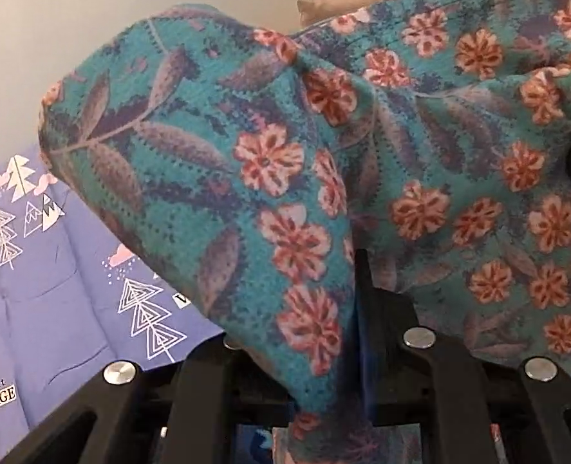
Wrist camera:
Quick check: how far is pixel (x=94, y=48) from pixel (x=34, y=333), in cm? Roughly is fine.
81 centimetres
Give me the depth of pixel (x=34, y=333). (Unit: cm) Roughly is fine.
73 centimetres
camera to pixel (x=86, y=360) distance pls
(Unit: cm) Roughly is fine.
68 centimetres
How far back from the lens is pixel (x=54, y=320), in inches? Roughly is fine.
29 inches
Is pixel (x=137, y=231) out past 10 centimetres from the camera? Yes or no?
no
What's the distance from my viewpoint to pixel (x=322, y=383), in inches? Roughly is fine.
3 inches
